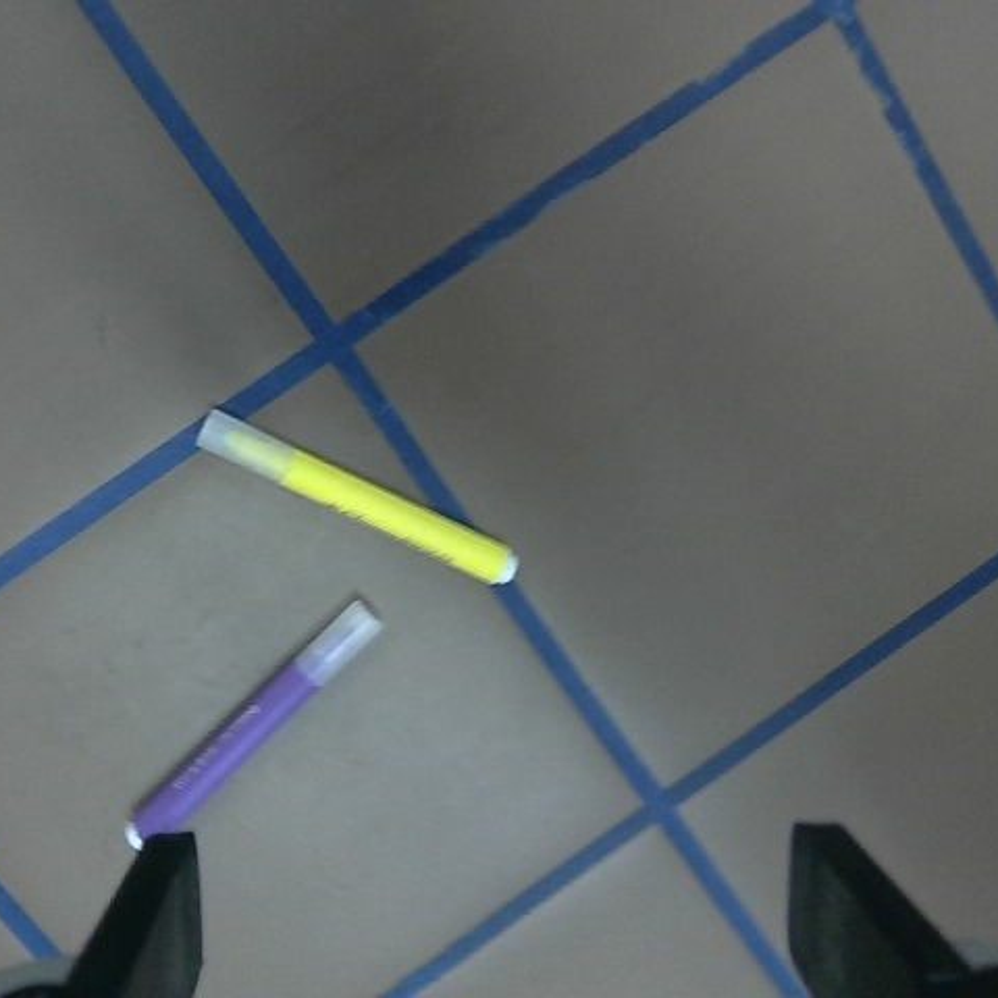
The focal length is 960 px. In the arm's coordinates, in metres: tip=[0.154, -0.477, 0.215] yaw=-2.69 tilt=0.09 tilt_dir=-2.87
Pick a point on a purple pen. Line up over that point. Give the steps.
Purple pen: pixel (252, 730)
Where the gripper would land: (394, 580)
Offset right in the image ~ -0.057 m
Offset up in the image ~ -0.058 m
Image right, in the arm's axes = (cos(yaw), sin(yaw)) = (cos(-2.69), sin(-2.69)) = (-0.900, -0.436)
Image up, in the arm's axes = (-sin(yaw), cos(yaw)) = (0.436, -0.900)
Move = offset right * image right + offset up * image up = -0.057 * (-0.900, -0.436) + (-0.058) * (0.436, -0.900) = (0.026, 0.077) m
Goal = tip + move = (0.154, -0.477) + (0.026, 0.077) = (0.180, -0.400) m
Length of the move = sqrt(0.026**2 + 0.077**2) = 0.081 m
Lined up to begin with (within 0.02 m)? 0.081 >= 0.02, so no
